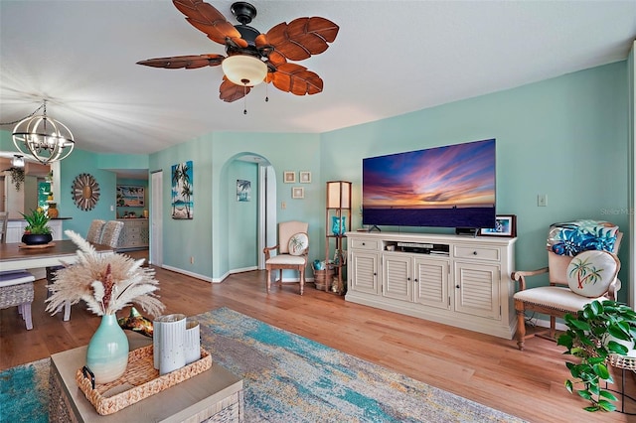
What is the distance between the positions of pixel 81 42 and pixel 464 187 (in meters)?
3.55

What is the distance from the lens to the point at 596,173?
2660 mm

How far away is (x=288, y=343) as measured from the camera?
2562 millimetres

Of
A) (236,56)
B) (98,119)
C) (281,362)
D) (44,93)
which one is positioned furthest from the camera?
(98,119)

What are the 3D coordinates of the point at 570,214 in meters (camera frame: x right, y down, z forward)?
(2.34, 0.03, 2.77)

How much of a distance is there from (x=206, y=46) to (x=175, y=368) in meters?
2.24

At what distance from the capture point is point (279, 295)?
4051mm

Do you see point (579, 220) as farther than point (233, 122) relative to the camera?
No

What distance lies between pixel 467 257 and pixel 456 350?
2.92ft

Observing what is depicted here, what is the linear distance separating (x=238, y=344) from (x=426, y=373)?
4.96ft

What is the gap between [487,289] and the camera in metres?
2.82

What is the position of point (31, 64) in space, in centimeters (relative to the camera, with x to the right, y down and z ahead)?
(-245, -126, 256)

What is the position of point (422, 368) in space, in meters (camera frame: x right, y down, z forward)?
(0.76, 1.14, 2.17)

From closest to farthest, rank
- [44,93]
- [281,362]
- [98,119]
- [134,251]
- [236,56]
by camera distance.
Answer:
[236,56] → [281,362] → [44,93] → [98,119] → [134,251]

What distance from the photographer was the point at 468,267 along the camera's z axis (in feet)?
9.59

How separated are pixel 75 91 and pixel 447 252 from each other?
14.0ft

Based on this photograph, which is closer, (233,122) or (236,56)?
(236,56)

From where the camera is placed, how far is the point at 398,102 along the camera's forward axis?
3.47 m

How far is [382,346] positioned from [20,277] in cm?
339

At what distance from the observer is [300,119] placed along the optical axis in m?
4.12

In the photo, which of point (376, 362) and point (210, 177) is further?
point (210, 177)

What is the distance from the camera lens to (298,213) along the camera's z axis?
15.8 feet

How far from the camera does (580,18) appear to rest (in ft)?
6.51
